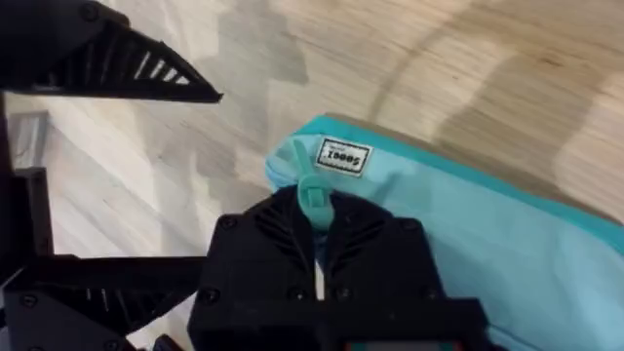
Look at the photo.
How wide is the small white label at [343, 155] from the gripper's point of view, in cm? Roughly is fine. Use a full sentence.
A gripper closing on the small white label at [343, 155] needs an opening of about 2 centimeters.
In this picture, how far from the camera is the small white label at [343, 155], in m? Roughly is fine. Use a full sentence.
The distance from the camera to the small white label at [343, 155] is 0.22 meters.
